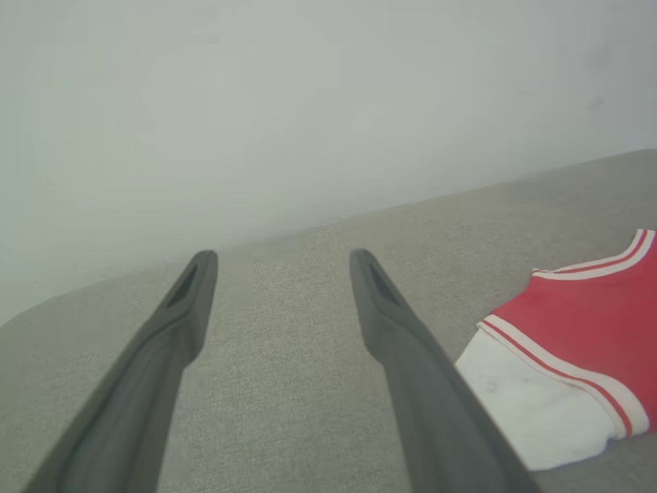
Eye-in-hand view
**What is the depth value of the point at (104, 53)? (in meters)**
0.431 m

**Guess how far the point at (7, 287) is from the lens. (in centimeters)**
56.7 cm

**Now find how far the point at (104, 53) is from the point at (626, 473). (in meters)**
0.685 m

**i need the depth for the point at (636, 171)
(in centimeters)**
50.9 cm

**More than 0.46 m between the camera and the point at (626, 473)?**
no

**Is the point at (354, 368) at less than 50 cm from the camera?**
yes

